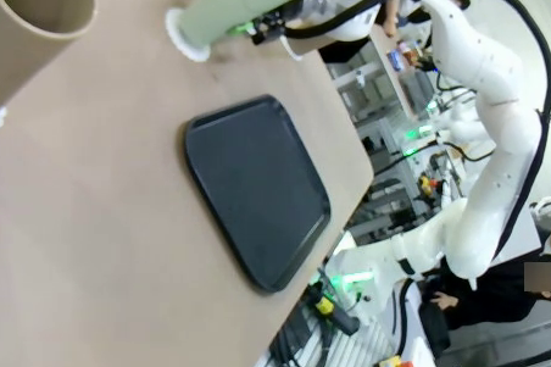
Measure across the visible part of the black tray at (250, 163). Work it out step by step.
Actual span ≈ 26.5 cm
Edges: (223, 110), (300, 265)
Apparent span = √((300 − 223)² + (265 − 110)²) = 173 px
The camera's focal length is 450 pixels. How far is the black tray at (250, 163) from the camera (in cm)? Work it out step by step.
Depth = focal length × actual span / apparent span = 450 × 26.5 / 173 = 68.9 cm
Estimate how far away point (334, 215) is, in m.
0.89
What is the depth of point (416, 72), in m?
2.41
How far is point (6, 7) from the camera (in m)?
0.18
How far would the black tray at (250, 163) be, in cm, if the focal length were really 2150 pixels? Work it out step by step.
Depth = focal length × actual span / apparent span = 2150 × 26.5 / 173 = 329.3 cm
